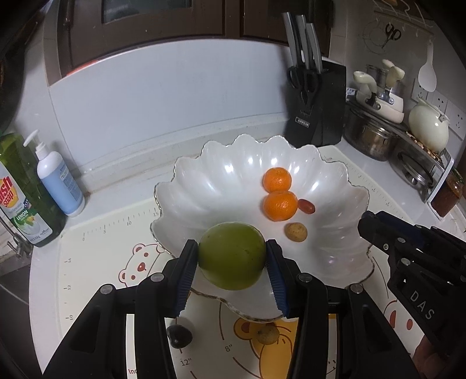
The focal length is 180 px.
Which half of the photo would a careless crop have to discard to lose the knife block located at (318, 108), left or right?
Right

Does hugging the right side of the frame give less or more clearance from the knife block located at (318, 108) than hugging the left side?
Less

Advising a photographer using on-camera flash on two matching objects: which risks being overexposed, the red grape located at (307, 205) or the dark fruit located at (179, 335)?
The dark fruit

